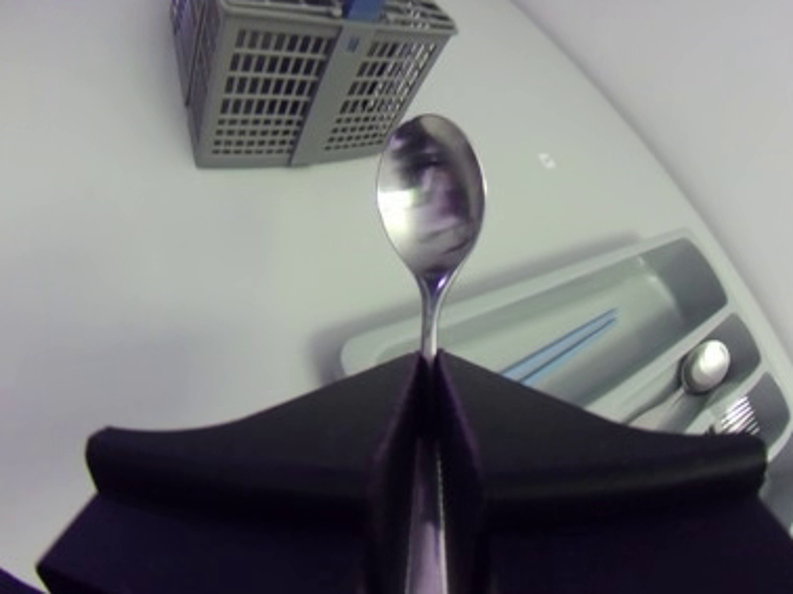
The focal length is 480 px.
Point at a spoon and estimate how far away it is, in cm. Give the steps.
Position in the image: (433, 185)
Edges: (394, 246), (480, 222)
Size in the image = √((480 - 394)² + (246 - 222)²) = 89 px
Real size ≈ 2.1 cm
Distance from the camera = focal length · real size / size in the image = 480 · 2.1 / 89 = 11.3 cm
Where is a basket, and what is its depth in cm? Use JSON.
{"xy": [301, 76], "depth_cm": 24.7}
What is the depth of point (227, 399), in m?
0.207
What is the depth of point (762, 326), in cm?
51.0
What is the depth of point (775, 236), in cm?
52.4
